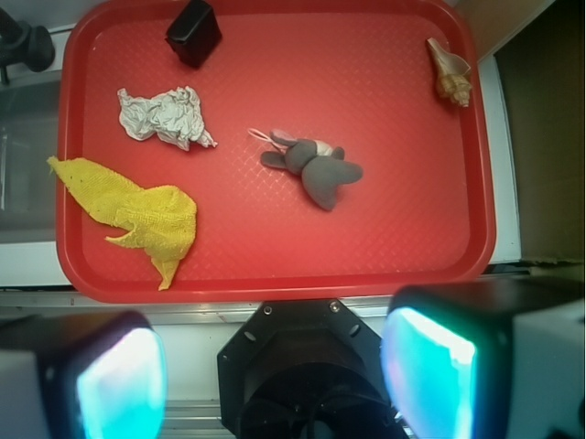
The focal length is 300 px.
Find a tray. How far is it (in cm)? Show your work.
Pixel: (403, 120)
Edges: (58, 151), (488, 151)
Apparent span = 488 - 58 = 430 px
Actual span: about 40.8 cm
Distance = focal length * actual span / apparent span = 300 * 40.8 / 430 = 28.5 cm
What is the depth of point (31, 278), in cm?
27.5
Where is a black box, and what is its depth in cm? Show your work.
Pixel: (193, 31)
Edges: (177, 17), (214, 48)
Apparent span = sqrt((214 - 177)^2 + (48 - 17)^2) = 48 px
Actual span: about 4.4 cm
Distance = focal length * actual span / apparent span = 300 * 4.4 / 48 = 27.5 cm
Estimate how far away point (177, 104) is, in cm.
25.2
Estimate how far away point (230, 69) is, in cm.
28.8
